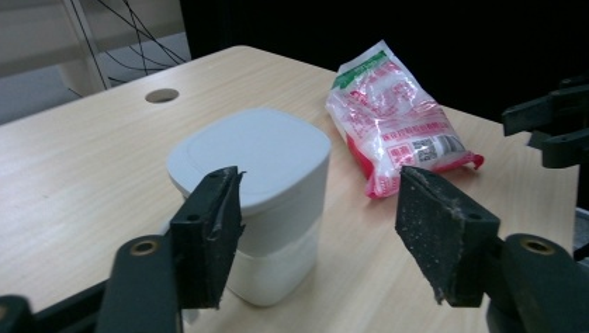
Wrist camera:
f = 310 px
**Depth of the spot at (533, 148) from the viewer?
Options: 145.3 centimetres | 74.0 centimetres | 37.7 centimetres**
37.7 centimetres

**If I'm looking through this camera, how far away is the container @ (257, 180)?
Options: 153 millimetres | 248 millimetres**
153 millimetres

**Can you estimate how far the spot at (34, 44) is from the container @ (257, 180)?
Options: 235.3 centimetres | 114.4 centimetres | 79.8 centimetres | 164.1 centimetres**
164.1 centimetres

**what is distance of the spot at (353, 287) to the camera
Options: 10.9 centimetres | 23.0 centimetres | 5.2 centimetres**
23.0 centimetres

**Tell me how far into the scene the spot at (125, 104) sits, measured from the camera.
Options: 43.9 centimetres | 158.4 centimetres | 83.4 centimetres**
43.9 centimetres

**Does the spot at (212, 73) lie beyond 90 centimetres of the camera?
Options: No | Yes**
No

